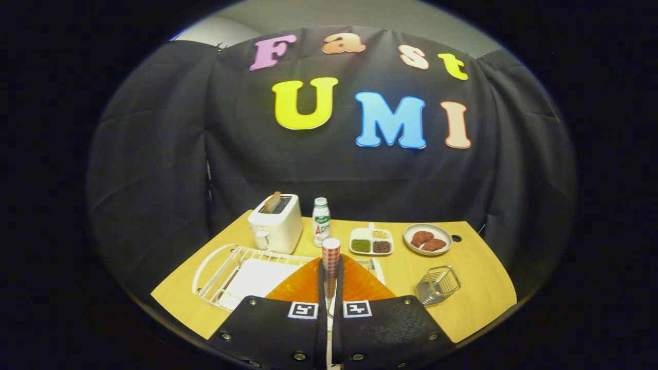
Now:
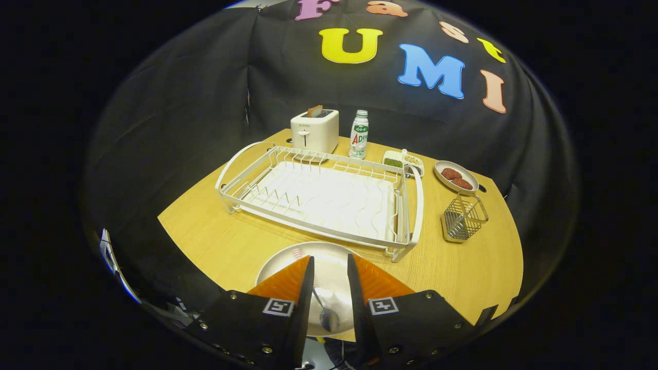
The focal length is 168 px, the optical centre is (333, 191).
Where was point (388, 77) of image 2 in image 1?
[346, 140]
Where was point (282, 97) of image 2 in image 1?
[241, 173]
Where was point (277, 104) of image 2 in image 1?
[237, 181]
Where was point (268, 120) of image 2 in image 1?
[230, 198]
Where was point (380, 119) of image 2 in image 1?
[343, 190]
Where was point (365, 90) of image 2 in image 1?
[324, 160]
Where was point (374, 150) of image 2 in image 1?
[340, 229]
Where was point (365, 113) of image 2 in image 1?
[323, 202]
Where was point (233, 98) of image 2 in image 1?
[193, 172]
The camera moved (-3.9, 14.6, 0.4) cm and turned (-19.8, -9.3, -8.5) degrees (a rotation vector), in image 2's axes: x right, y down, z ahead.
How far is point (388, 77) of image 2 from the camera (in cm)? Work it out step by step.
In image 1: (346, 140)
Lens distortion: too large to triangulate
Estimated depth ~ 57.3 cm
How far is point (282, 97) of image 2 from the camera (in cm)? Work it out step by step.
In image 1: (241, 173)
Lens distortion: too large to triangulate
Estimated depth ~ 74.5 cm
